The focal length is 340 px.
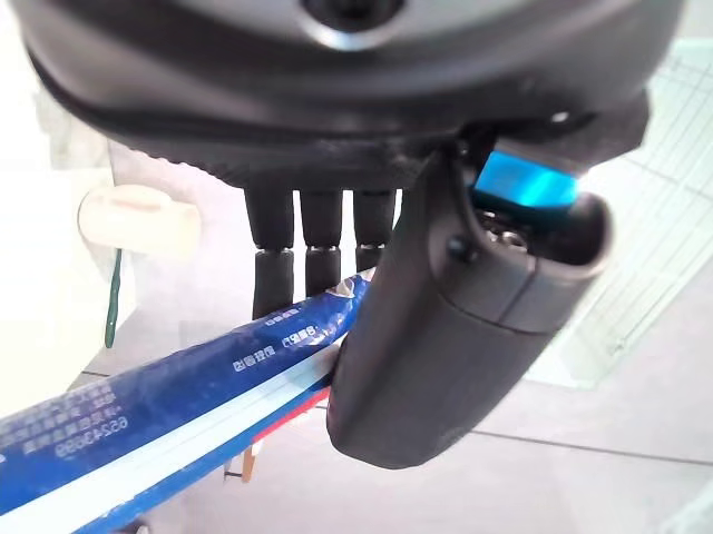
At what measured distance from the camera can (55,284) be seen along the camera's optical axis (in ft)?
1.40

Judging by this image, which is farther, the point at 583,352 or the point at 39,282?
the point at 583,352

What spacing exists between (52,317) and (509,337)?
568 mm

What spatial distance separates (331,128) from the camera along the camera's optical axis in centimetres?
5.1

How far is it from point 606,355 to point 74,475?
0.81 meters

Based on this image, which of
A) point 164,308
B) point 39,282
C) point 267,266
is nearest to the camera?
point 267,266

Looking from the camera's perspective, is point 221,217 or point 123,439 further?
point 221,217

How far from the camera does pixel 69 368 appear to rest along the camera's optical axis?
0.49m

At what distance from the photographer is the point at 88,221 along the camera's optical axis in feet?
1.34

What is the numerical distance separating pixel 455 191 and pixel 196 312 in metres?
0.61

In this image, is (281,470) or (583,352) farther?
(281,470)

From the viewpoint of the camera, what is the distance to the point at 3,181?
13.13 inches

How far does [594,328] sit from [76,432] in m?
0.76

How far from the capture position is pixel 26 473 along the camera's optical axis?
2.42 inches

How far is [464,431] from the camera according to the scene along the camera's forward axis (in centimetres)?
7.2

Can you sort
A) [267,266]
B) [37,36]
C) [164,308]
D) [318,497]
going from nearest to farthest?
[37,36]
[267,266]
[164,308]
[318,497]

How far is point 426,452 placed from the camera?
0.08 metres

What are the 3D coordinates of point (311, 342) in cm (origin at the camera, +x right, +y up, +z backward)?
(-1.4, -2.0, -10.4)

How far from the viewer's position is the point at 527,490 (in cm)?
86.8

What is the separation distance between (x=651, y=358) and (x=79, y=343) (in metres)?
1.01

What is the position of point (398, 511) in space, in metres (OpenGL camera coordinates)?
(0.113, -0.654, -0.933)

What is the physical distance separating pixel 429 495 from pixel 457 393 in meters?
1.01

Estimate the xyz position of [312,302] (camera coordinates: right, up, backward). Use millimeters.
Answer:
(-16, -9, -118)
